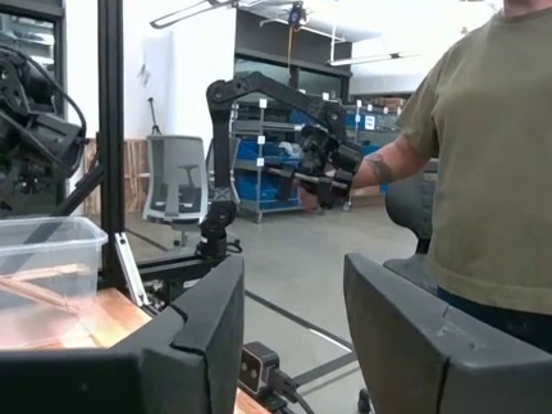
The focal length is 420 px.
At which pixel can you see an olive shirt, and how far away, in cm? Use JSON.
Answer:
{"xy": [541, 135], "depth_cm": 59.2}

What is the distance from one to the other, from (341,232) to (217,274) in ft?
16.701

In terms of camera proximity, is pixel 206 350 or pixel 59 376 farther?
pixel 206 350

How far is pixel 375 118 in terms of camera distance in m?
5.844

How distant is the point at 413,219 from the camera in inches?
61.70

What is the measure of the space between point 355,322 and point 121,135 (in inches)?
29.80

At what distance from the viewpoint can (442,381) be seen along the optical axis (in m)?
0.063

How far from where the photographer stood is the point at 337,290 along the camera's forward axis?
10.695ft

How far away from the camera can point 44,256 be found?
54.8cm

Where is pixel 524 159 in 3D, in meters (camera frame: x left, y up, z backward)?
(-0.359, 0.069, -0.608)

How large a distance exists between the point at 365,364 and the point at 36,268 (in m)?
0.571

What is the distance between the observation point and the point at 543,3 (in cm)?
61.7

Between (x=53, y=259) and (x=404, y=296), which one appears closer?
(x=404, y=296)

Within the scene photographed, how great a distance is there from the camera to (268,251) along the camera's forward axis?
420.4 cm

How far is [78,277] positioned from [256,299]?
8.188 ft

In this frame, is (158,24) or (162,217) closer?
(162,217)

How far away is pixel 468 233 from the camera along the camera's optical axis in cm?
68.1

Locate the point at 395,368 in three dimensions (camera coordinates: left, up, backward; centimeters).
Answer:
(-2.2, -3.0, -7.8)
